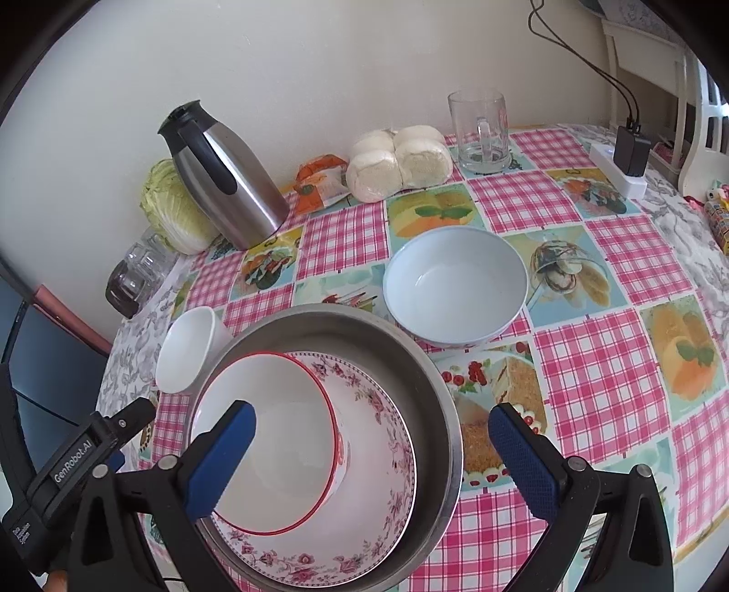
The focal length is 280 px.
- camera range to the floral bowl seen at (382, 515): 15.5 centimeters
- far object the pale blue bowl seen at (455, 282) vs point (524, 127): point (524, 127)
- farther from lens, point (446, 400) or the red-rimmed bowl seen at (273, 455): the red-rimmed bowl seen at (273, 455)
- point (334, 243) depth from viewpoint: 35.6 centimeters
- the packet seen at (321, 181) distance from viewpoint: 38.7 centimeters
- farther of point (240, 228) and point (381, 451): point (240, 228)
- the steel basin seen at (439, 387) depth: 16.6 centimeters
